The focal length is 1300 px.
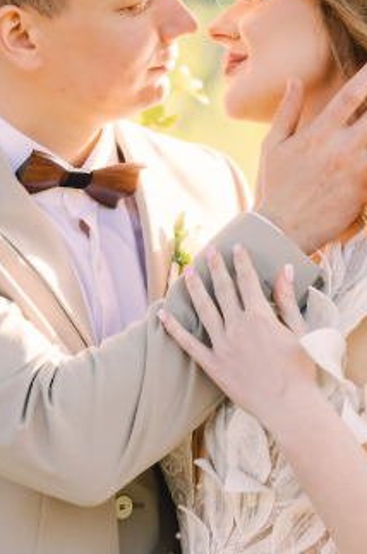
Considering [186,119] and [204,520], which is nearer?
[204,520]

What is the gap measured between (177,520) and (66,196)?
61cm

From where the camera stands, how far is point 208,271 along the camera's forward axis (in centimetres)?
202

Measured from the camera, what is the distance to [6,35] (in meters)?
2.33

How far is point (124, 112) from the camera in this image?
2418mm

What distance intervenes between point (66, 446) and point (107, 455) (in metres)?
0.06

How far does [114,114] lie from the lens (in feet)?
7.91

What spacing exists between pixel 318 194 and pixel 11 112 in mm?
663

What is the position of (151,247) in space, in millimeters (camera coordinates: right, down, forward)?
(-56, -51, 2291)

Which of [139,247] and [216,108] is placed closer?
[139,247]

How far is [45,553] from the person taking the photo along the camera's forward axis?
6.71ft

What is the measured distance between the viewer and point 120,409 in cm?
189

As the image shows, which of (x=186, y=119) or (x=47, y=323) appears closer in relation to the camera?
(x=47, y=323)

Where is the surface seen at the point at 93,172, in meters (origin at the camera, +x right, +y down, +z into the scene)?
(-0.16, -0.19, 2.33)

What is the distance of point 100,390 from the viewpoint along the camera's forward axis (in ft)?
6.21

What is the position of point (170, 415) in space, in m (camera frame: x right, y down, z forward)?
(-0.02, 0.21, 1.92)

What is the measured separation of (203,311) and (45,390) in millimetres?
267

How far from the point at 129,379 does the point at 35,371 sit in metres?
0.14

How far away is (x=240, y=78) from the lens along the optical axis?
224cm

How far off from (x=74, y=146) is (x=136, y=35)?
246 mm

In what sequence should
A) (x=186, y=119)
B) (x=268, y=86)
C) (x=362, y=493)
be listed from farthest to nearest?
(x=186, y=119) → (x=268, y=86) → (x=362, y=493)

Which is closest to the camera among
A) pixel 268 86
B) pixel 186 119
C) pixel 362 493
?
pixel 362 493

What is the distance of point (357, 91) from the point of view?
2020 mm
